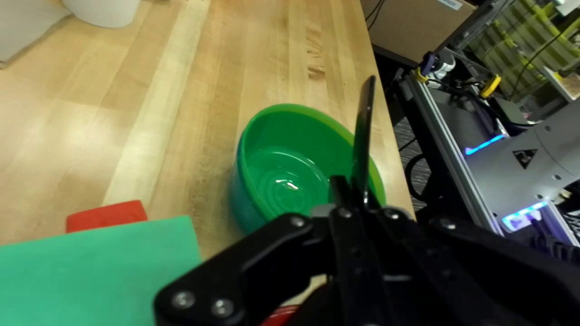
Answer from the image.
Prompt: Work out whether the green bowl at (285, 176) or point (567, 47) is the more distant one.
Response: point (567, 47)

Prompt: Is point (138, 306) less than 0.06 m out from the lens? Answer yes or no.
Response: No

Prompt: Distance of point (78, 88) from camera < 0.2 m? Answer yes or no.
Response: No

Prompt: How far apart, point to point, are the green bowl at (285, 176) and point (567, 47)? Answer in m. Just the number.
Response: 3.564

